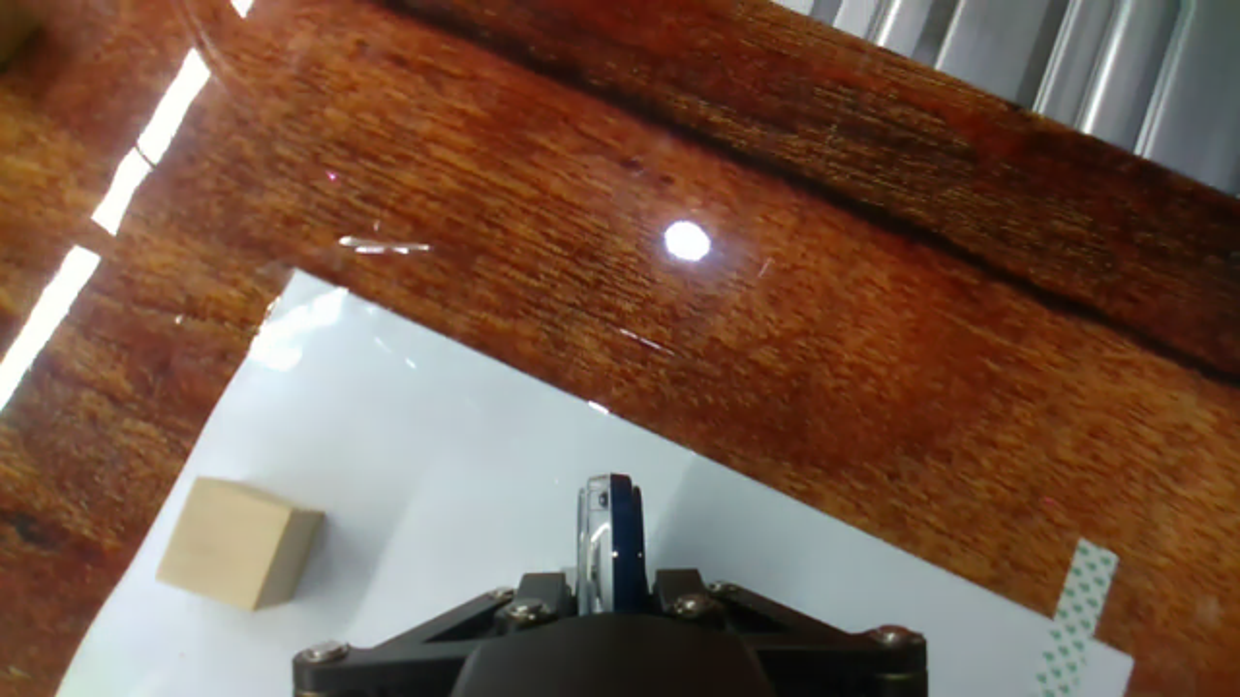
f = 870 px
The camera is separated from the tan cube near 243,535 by 25.1 centimeters.
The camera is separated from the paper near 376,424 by 28.7 centimeters.
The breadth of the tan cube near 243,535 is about 3.8 centimeters.
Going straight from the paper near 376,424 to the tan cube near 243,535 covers 5.3 centimeters.
